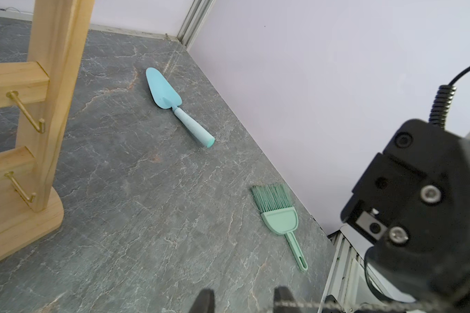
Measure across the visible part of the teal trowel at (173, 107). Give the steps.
Real span ≈ 19.4 cm
Edges: (145, 73), (207, 147)
Span in the image = √((207 − 145)² + (147 − 73)²) = 97 px
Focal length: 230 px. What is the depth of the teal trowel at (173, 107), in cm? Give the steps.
Depth = focal length × real span / span in the image = 230 × 19.4 / 97 = 46.0 cm
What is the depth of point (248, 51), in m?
0.656
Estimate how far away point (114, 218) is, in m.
0.318
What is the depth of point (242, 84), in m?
0.687
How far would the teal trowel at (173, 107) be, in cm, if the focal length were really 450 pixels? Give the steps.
Depth = focal length × real span / span in the image = 450 × 19.4 / 97 = 90.0 cm
